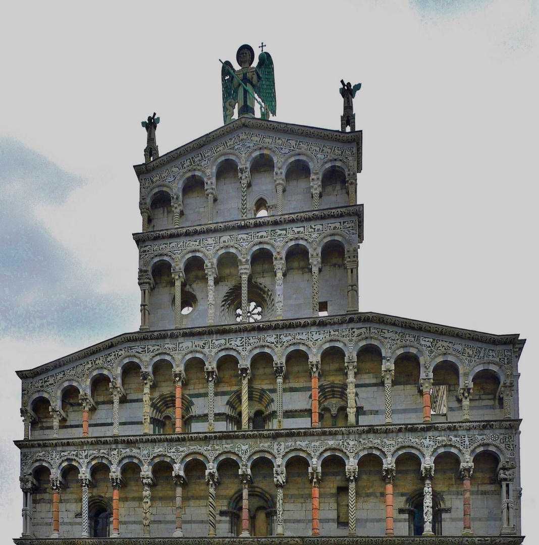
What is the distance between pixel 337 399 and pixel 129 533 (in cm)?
774

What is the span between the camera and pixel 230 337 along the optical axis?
89.3 feet

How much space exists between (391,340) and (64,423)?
1112 centimetres

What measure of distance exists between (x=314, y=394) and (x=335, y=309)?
10.4 feet

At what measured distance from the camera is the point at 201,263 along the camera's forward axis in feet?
96.0

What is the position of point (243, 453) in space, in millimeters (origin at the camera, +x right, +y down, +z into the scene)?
(-807, 5511, 25828)

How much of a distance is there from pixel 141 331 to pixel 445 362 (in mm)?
9869

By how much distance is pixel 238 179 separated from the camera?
30.1 meters

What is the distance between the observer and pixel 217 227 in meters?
29.0

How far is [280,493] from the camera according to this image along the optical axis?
83.5 feet

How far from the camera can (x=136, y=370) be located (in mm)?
28141

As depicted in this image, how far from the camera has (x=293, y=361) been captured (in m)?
27.1

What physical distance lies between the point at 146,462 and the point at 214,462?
7.24 feet

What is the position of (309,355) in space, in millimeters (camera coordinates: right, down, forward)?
(1233, 2584, 26391)

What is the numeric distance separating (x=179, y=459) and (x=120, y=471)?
202cm

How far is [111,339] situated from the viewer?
28.0 meters

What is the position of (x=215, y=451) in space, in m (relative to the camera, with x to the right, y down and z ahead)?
(-1.67, 5.50, 26.05)

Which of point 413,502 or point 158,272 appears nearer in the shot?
point 413,502

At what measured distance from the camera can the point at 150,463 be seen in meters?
26.4
